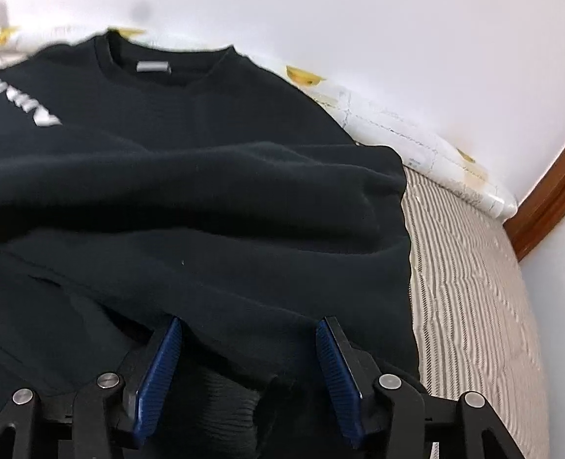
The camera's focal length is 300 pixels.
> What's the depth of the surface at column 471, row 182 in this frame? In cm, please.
about 37.6 cm
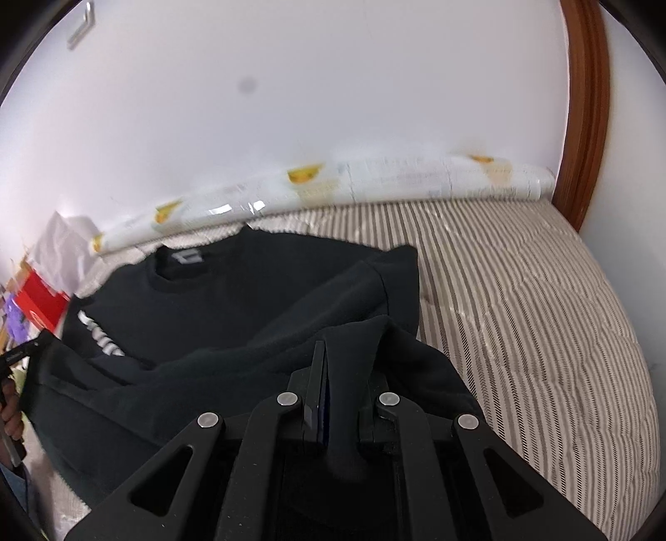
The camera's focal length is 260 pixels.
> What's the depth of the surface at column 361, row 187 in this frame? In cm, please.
about 29.7 cm
